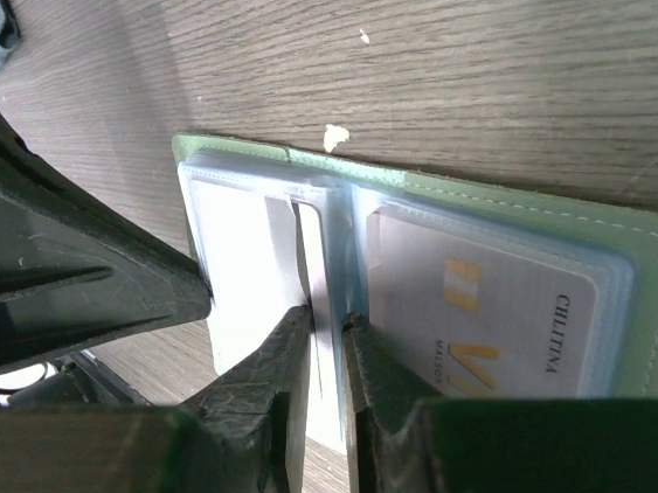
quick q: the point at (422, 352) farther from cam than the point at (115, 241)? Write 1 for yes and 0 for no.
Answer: 0
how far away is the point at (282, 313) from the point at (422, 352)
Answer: 0.05 m.
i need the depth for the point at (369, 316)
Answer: 0.13 m.
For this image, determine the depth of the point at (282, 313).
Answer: 0.16 m.
